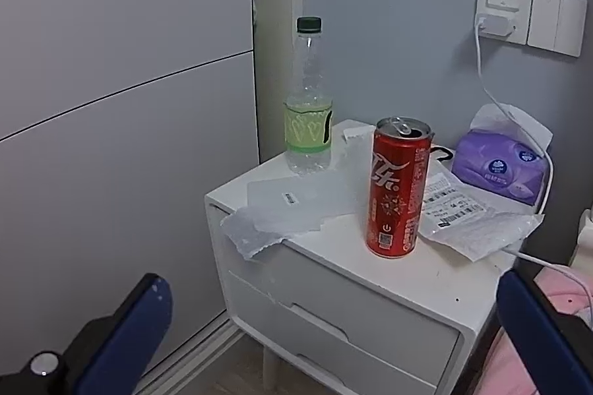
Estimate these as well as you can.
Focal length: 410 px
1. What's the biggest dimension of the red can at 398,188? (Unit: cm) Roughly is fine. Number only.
15
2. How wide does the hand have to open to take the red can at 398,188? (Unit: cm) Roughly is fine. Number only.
5
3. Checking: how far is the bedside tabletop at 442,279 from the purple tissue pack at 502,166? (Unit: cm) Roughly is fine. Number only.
20
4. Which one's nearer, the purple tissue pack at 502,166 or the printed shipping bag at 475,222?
printed shipping bag
